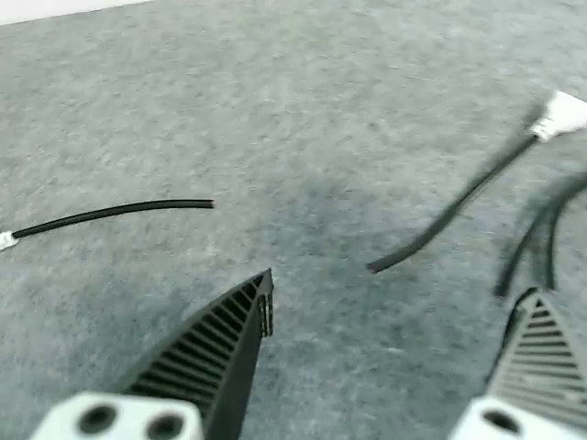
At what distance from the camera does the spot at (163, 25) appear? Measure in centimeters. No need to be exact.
38 centimeters
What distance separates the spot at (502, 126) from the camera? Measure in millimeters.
245 millimeters
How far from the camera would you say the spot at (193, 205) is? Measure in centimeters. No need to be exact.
25 centimeters
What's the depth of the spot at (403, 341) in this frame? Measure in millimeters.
186 millimeters
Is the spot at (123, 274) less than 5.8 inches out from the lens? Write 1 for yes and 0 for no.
0
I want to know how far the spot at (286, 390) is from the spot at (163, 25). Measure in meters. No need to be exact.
0.34 meters
